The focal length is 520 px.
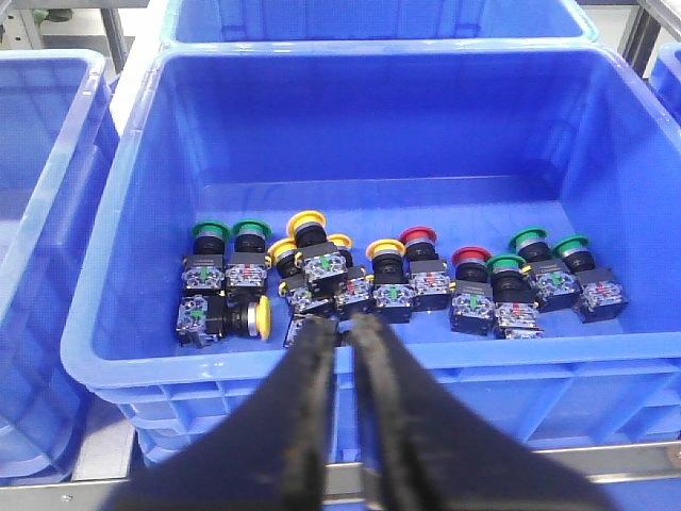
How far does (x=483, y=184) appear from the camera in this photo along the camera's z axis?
0.595m

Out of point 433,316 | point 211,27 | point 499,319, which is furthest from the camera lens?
point 211,27

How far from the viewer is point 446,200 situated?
1.894ft

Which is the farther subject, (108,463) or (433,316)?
(433,316)

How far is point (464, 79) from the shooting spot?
1.655 ft

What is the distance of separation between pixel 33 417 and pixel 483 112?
0.462 meters

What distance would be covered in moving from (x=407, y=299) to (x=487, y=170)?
0.216 metres

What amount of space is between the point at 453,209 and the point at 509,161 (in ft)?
0.287

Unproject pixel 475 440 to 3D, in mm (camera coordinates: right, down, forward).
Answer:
(17, 26, 66)

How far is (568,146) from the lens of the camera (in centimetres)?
55.6

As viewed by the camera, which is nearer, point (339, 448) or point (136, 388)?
point (136, 388)

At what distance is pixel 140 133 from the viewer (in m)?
0.390

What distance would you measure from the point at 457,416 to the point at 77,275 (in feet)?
1.171

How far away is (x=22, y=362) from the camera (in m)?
0.322

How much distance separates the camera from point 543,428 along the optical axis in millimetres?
379

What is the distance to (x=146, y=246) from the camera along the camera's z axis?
38.0cm

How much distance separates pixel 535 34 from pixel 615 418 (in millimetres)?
442

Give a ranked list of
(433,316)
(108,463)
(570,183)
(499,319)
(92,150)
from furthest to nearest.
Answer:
1. (570,183)
2. (433,316)
3. (499,319)
4. (92,150)
5. (108,463)

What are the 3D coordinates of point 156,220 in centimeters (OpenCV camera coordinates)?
(-14.4, -1.0, 41.0)

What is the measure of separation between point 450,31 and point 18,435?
71.6cm

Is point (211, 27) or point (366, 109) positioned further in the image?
point (211, 27)

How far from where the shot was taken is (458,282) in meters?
0.472

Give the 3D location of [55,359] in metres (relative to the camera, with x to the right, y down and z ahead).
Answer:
(-0.193, 0.085, 0.359)
